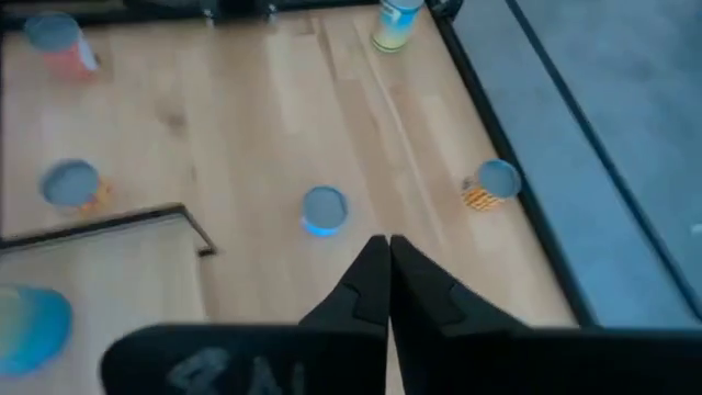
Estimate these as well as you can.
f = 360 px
(1) The spot at pixel column 450, row 156 is how far from the camera? Tell me briefly.
Solution: Roughly 59.4 cm from the viewpoint.
(2) The spot at pixel column 670, row 29 is how far from the camera? Tell me briefly.
Solution: Roughly 217.5 cm from the viewpoint.
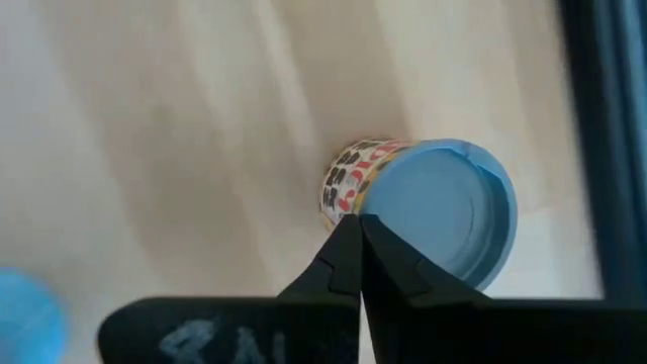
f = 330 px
(3) The spot at pixel column 184, row 150 is how far from the camera? Tell me briefly.
Solution: Roughly 15.1 cm from the viewpoint.
(4) The spot at pixel column 185, row 277 is how far from the camera? Tell me briefly.
Solution: Roughly 16.0 cm from the viewpoint.
